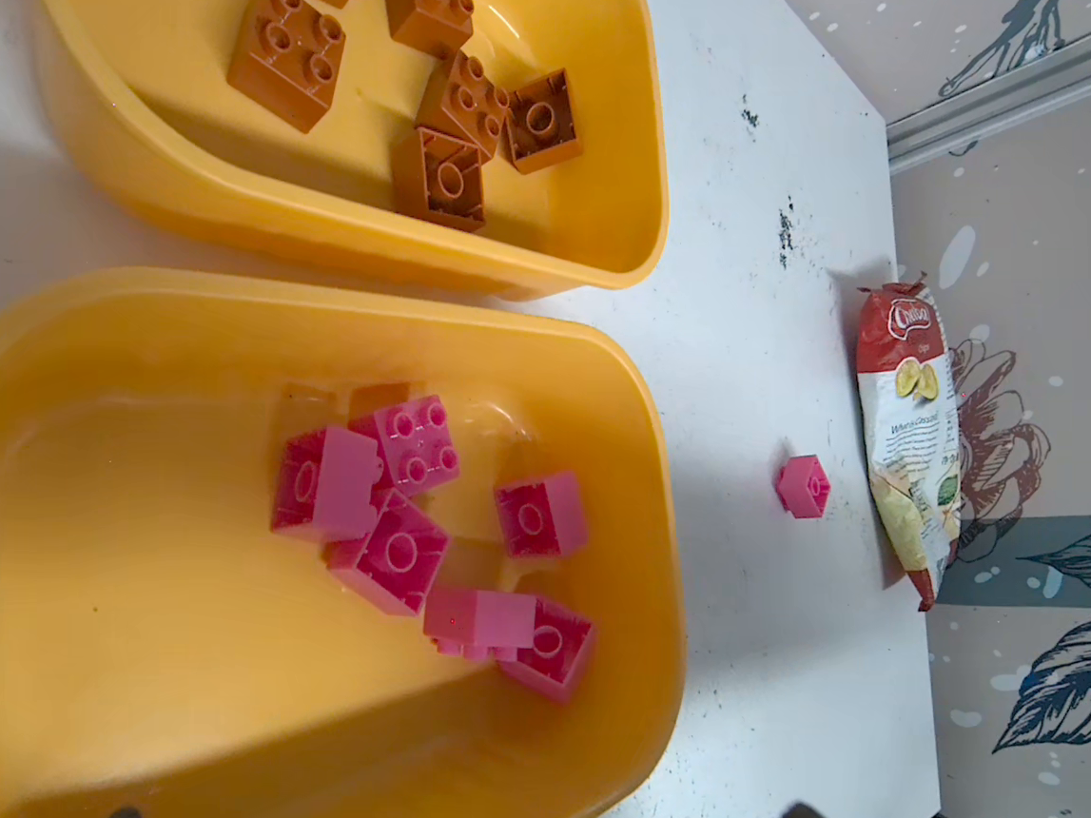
width of the pink lego near (542, 510) in scene = 3.8 cm
measured distance the pink lego near (542, 510) to the pink brick near (321, 497) = 11.1 cm
